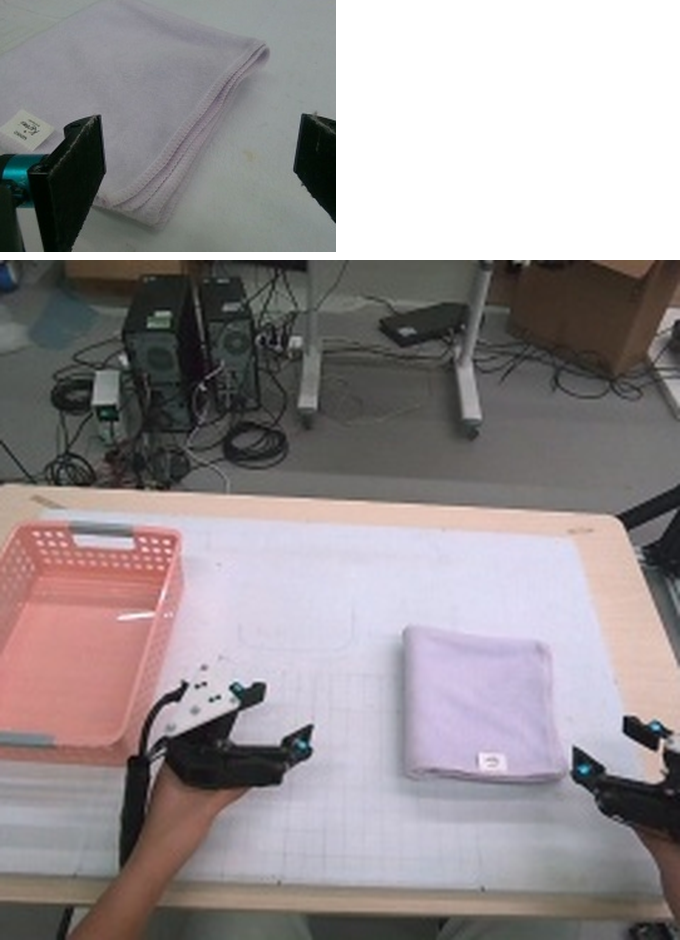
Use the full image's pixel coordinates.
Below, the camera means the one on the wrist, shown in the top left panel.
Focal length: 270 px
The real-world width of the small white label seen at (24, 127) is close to 1.8 cm.
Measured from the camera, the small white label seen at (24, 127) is 16.1 cm away.
